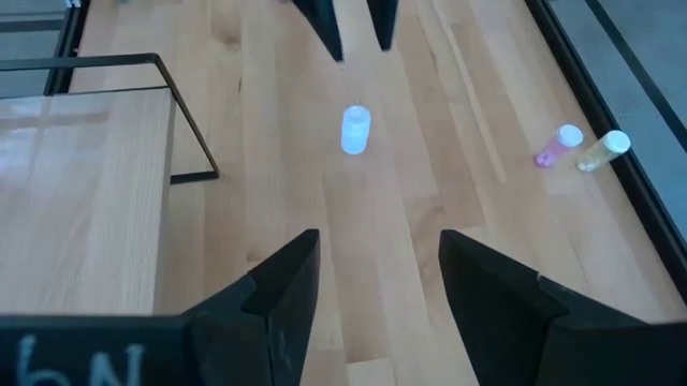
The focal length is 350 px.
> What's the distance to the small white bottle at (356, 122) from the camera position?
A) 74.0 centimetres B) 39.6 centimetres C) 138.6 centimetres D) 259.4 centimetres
B) 39.6 centimetres
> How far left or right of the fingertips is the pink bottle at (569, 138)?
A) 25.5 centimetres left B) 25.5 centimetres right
B) 25.5 centimetres right
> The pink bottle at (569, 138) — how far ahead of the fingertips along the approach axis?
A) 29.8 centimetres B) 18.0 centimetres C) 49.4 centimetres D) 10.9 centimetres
A) 29.8 centimetres
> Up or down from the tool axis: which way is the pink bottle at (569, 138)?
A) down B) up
A) down
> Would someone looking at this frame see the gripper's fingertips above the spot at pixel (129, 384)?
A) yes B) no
A) yes
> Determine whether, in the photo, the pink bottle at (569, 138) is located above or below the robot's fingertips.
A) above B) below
A) above
